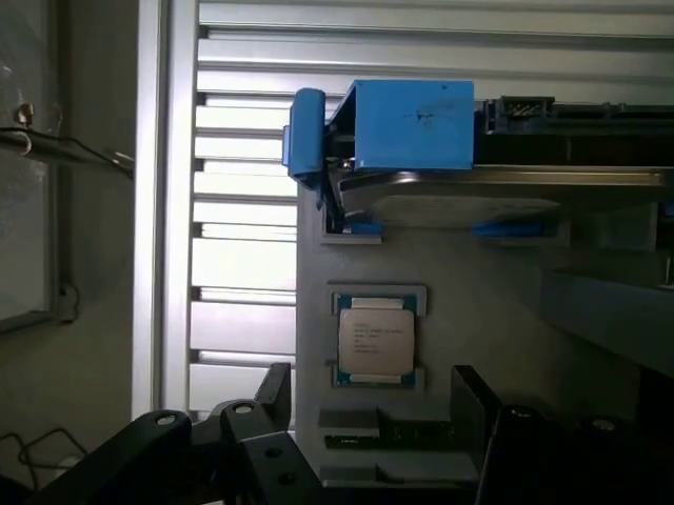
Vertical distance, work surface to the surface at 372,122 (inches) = 6.2
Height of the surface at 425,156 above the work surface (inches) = 6.2
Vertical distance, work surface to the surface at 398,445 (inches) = 0.8
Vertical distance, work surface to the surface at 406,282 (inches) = 0.0
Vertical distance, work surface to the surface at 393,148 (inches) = 6.2
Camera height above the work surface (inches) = 9.8
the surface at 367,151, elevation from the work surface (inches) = 6.3
